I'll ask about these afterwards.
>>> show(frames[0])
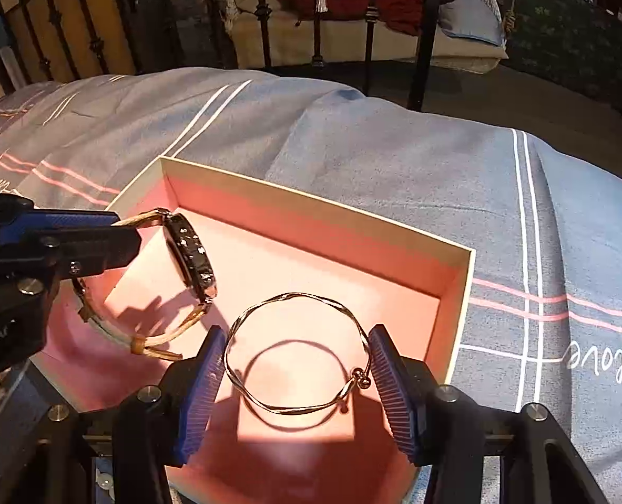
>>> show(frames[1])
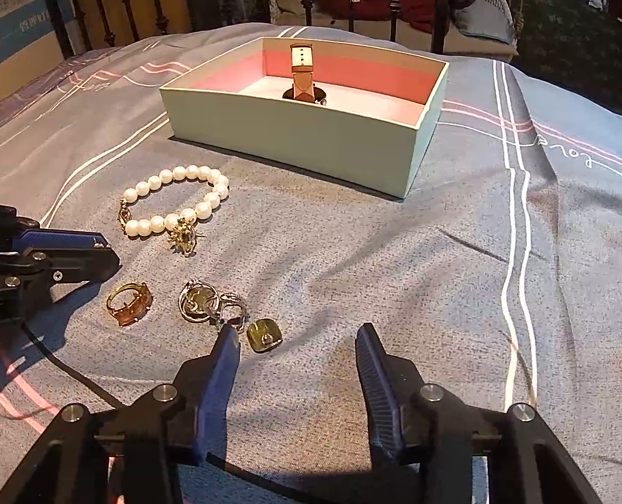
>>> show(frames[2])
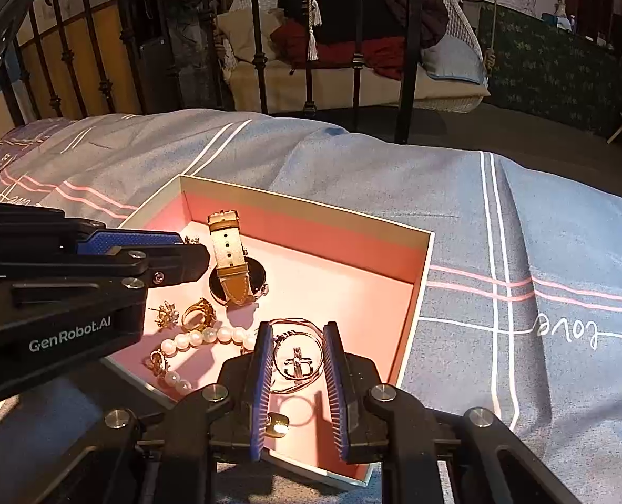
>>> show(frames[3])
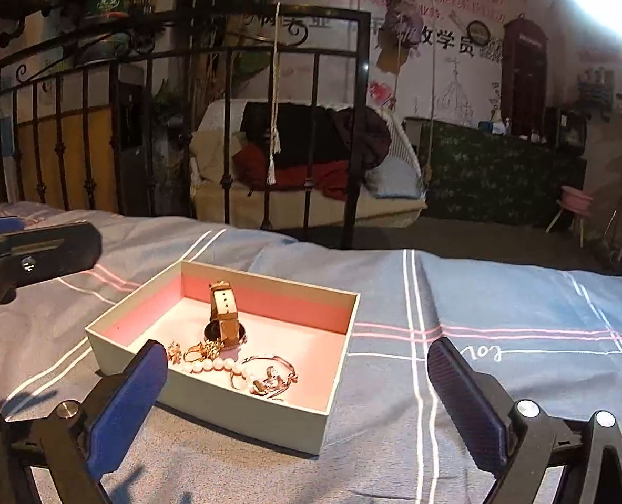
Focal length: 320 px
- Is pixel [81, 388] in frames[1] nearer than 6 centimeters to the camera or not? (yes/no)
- no
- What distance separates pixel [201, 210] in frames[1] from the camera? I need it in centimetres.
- approximately 17.3 centimeters
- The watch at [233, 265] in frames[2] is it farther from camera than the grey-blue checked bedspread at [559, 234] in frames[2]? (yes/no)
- no
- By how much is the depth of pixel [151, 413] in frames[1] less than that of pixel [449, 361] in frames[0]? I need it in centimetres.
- 5.1 centimeters
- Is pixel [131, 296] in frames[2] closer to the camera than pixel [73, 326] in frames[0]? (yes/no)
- yes
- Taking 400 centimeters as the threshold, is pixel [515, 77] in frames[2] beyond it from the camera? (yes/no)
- no
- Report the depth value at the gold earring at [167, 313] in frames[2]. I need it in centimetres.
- approximately 19.7 centimeters
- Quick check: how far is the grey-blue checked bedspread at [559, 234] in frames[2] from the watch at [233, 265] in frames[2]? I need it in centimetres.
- approximately 29.0 centimeters
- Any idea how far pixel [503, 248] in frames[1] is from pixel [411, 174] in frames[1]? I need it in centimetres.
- approximately 6.7 centimeters
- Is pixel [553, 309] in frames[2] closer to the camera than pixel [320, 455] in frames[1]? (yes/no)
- no
